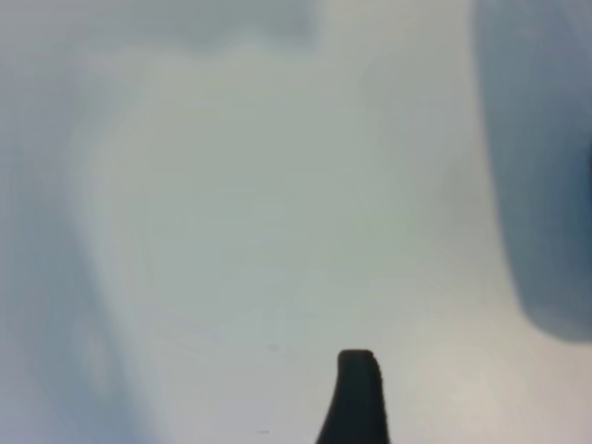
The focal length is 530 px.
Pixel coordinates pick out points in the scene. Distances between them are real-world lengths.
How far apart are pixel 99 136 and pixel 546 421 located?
1.034ft

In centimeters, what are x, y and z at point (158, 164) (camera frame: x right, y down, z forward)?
(-7.5, -3.2, 28.7)

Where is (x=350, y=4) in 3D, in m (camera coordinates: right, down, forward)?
(0.028, -0.113, 0.272)

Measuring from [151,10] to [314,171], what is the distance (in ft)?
0.39

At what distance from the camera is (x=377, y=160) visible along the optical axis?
29.2 centimetres

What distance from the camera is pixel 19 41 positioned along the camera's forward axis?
270mm

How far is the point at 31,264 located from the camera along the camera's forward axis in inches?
11.77

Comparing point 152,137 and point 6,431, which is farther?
point 6,431

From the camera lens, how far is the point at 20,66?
0.894ft

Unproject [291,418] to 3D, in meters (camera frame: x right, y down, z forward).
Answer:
(-0.003, 0.121, 0.328)

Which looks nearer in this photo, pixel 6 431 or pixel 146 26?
pixel 146 26

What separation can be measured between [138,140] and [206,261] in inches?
3.04

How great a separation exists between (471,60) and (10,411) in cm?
33.5

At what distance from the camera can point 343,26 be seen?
0.900 ft

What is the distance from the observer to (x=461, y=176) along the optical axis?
296 millimetres

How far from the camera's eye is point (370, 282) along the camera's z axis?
309 mm

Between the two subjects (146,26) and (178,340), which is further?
(178,340)

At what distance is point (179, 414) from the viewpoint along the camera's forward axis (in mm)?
325

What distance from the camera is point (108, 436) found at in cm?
32.8

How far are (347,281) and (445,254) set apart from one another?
0.06 metres

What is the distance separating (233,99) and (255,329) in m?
0.13
